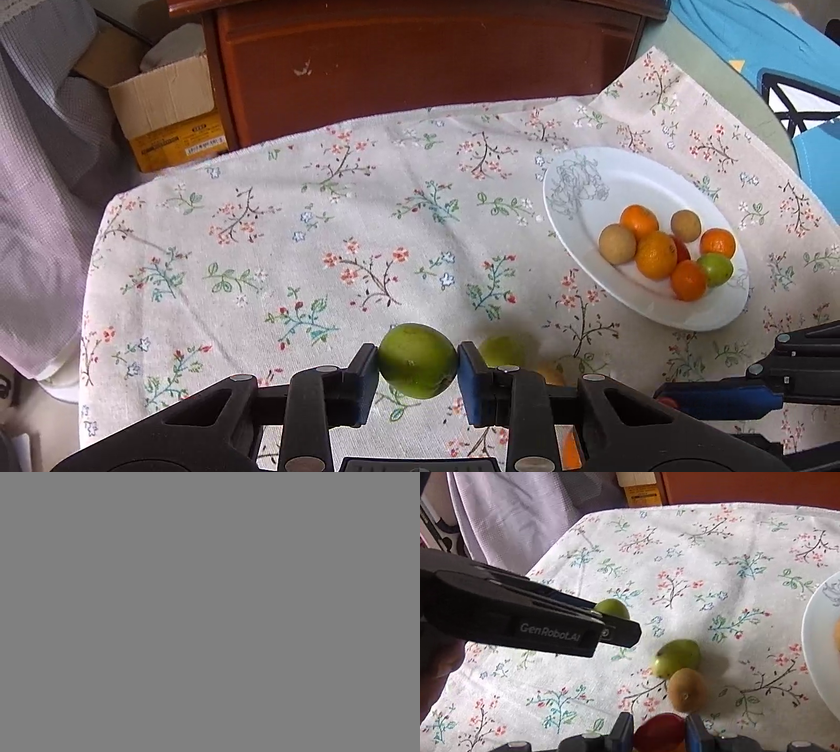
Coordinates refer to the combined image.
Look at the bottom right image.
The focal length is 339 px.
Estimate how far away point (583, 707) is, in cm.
24.9
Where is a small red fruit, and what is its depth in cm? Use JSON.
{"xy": [658, 734], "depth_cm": 13.7}
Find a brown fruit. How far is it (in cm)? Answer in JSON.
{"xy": [686, 689], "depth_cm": 21.8}
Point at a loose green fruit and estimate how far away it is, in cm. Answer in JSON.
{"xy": [678, 656], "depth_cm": 23.7}
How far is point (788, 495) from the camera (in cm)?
35.3
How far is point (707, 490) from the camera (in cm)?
39.5
